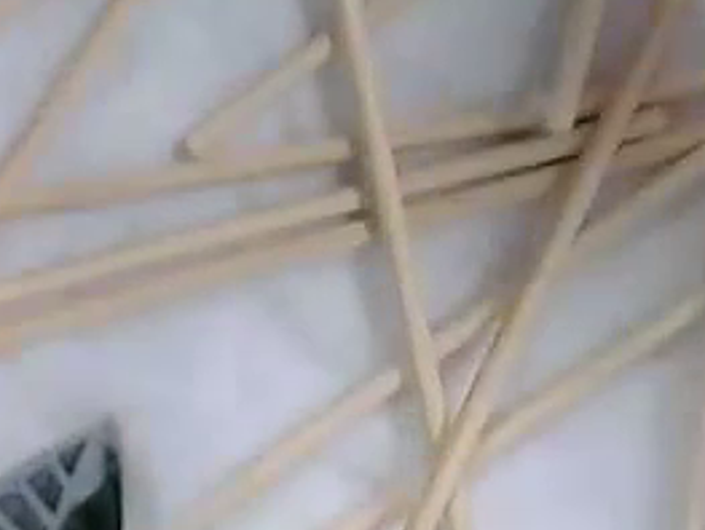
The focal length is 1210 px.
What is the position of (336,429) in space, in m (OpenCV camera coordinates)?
(-0.004, 0.036, 0.263)

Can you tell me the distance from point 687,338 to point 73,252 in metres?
0.130

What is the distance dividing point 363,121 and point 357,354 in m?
0.050

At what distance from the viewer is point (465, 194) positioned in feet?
0.845

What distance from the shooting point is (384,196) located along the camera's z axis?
10.14 inches

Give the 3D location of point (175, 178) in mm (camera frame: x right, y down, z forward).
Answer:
(-38, -19, 259)

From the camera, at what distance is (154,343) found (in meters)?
0.264

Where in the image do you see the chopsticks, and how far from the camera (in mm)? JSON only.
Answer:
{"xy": [368, 172], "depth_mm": 258}

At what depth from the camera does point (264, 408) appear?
26.5cm

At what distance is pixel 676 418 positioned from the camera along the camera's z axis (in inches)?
10.25

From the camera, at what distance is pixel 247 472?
266 mm

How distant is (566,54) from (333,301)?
0.228 feet

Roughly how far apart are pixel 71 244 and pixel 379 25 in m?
0.082

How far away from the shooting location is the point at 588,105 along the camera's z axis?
0.831 feet

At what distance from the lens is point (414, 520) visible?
0.869ft
